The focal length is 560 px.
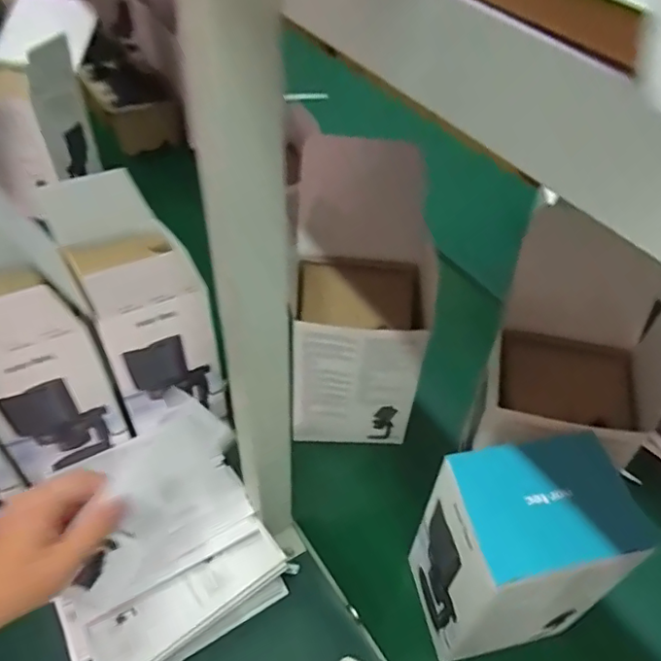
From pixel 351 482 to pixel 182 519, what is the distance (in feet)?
1.12

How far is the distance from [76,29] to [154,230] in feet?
1.56

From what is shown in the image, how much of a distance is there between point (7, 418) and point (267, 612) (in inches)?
13.29

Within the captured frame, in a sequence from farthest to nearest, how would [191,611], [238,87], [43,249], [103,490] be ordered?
[43,249]
[191,611]
[103,490]
[238,87]

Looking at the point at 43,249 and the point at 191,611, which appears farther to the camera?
the point at 43,249

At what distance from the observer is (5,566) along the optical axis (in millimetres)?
407

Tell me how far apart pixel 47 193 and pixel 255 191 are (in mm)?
315

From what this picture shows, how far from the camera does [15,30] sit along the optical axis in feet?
3.02

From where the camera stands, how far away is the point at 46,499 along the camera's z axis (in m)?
0.43

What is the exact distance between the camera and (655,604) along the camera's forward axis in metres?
0.66

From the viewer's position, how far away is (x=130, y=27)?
1383mm

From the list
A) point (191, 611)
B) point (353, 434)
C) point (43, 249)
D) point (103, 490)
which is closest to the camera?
point (103, 490)

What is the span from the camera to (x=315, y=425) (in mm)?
747

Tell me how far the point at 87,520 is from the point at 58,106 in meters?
0.73

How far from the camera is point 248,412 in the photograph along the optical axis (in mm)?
651

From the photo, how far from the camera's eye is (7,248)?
1.944 ft

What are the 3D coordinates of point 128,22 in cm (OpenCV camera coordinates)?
(-47.2, -72.4, 137.6)

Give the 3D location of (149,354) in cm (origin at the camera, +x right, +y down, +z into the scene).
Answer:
(-20.0, 2.7, 63.9)

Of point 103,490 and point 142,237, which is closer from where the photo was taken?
point 103,490

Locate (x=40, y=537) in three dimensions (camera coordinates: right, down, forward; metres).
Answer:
(-0.211, 0.151, 0.425)

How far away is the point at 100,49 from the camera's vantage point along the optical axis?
4.306ft

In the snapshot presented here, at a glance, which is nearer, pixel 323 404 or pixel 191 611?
pixel 191 611

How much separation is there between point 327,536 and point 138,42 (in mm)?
1268
